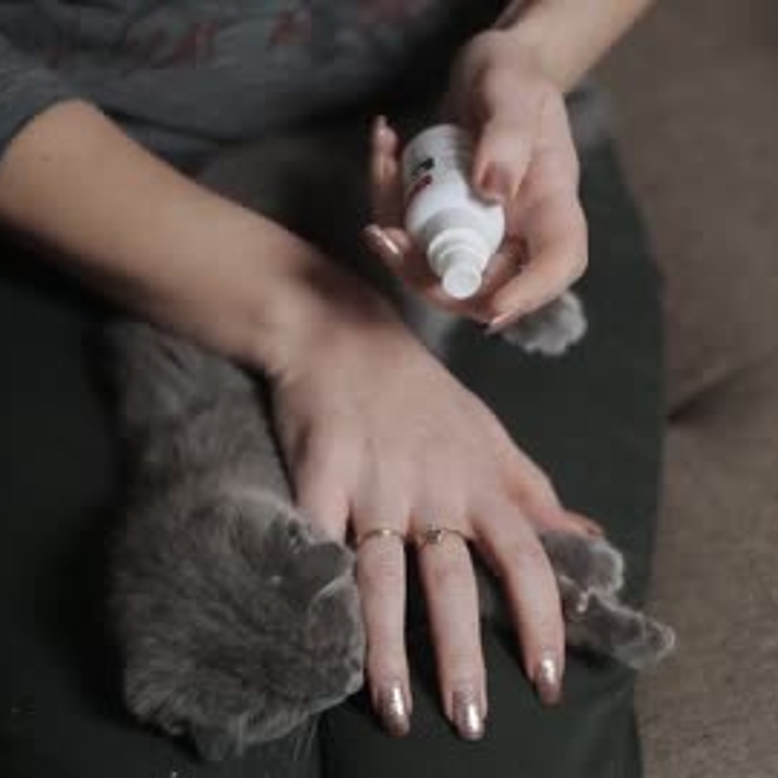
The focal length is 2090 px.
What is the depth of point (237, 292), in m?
1.052
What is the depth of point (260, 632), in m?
0.933
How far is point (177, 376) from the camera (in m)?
1.058
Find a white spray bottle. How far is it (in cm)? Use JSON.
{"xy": [448, 208], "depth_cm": 90.8}
